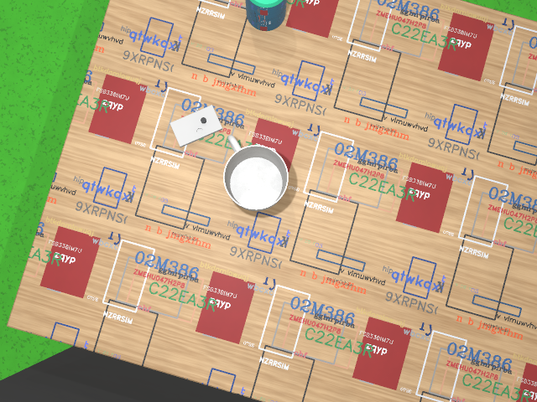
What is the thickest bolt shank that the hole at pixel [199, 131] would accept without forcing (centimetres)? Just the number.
1.1

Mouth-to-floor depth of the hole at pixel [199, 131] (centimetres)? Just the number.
0.4

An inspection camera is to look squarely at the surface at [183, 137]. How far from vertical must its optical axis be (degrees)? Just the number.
0

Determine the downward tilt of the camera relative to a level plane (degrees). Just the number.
85

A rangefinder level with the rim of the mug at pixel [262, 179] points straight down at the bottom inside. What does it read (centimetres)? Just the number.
9.0

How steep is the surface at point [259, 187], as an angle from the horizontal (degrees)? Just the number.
0

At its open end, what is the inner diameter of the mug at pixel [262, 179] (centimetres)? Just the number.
9.5

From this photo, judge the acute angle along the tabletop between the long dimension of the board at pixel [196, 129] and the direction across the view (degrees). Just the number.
24

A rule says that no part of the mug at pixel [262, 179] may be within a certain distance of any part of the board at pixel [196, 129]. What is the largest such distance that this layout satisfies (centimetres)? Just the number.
3.7

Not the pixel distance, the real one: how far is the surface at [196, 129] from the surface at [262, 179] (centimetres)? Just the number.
13.6

